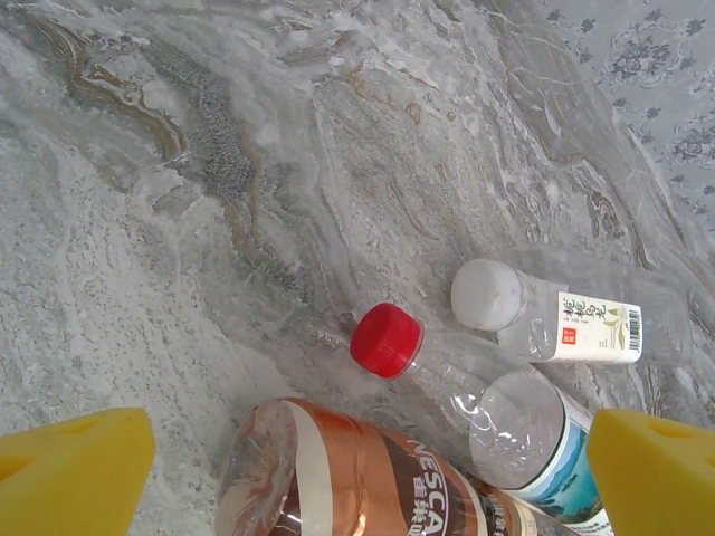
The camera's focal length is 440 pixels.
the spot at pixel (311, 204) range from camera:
9.4 inches
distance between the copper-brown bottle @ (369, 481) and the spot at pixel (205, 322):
3.9 inches
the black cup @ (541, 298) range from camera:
no black cup in this image
